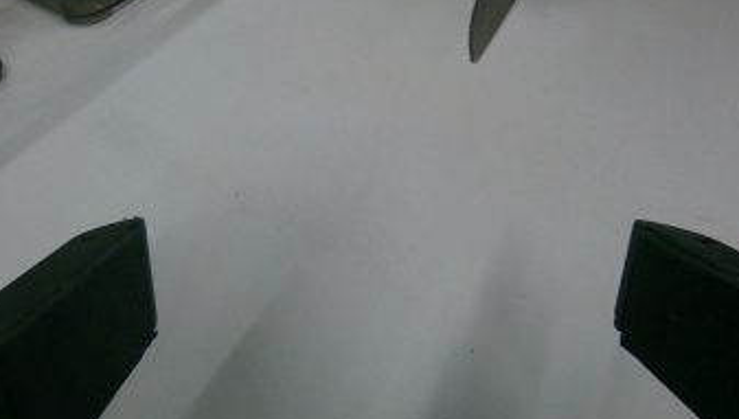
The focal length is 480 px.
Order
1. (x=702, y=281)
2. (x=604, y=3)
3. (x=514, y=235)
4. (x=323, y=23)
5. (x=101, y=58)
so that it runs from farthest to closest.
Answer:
(x=604, y=3), (x=323, y=23), (x=101, y=58), (x=514, y=235), (x=702, y=281)

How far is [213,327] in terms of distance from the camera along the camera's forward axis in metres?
0.122

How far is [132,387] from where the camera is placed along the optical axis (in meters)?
0.111

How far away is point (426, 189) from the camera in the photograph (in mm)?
157

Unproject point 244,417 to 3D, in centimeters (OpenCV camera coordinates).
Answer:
(-3.0, 4.9, 11.1)

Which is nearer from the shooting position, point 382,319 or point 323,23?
point 382,319

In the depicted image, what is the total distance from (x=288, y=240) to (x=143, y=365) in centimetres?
5.0

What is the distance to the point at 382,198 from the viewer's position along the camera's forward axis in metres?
0.153

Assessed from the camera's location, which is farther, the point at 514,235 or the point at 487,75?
the point at 487,75

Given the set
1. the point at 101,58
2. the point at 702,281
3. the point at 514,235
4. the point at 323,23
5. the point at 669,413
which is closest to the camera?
the point at 702,281

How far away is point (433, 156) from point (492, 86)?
0.047 meters

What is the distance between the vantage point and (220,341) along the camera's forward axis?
0.120 m

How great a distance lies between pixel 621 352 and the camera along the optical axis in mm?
133

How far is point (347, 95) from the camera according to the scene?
0.177 metres

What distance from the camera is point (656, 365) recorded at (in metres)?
0.079

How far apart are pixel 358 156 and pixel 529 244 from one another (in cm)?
6.1

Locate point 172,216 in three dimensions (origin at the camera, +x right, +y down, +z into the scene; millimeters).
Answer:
(-59, 2, 139)

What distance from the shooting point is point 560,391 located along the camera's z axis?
0.125 meters

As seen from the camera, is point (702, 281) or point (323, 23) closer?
point (702, 281)

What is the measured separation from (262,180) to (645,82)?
16.4cm

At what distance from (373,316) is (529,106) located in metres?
0.107

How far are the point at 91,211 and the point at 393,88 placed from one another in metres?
0.113

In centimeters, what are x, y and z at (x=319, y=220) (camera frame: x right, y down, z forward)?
(-1.6, 0.3, 14.5)
